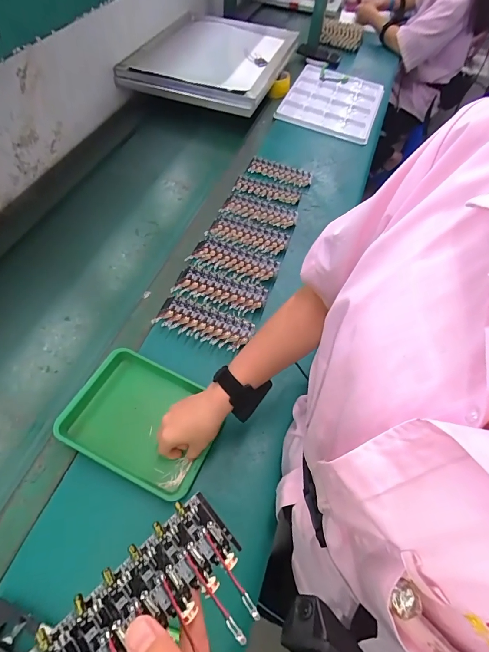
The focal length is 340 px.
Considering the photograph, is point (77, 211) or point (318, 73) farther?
point (318, 73)

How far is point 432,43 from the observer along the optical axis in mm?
1247

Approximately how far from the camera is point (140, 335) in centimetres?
60.6

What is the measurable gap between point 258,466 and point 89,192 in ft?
2.563

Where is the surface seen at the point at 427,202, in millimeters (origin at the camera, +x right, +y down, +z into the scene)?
(120, -81, 221)

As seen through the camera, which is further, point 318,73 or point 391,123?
point 391,123

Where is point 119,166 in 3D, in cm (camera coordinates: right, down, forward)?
(-33.5, -42.6, 90.4)

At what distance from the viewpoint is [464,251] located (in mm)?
194

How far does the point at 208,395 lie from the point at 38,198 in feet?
2.259

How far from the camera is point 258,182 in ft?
2.778

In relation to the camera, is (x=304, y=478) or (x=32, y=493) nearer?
(x=304, y=478)

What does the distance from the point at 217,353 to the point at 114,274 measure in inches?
11.54

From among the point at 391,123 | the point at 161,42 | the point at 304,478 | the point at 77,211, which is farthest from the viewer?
the point at 391,123

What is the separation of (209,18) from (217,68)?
31.1cm

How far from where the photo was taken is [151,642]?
15.4 cm

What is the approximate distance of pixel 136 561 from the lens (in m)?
0.179

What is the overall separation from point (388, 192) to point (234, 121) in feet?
2.807

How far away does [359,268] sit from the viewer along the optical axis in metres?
0.277

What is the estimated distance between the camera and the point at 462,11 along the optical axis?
3.898 feet

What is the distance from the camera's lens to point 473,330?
7.22 inches

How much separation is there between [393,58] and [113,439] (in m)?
1.584

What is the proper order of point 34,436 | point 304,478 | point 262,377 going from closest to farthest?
point 304,478 → point 262,377 → point 34,436

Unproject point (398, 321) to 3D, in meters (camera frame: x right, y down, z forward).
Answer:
(0.099, -0.003, 0.219)
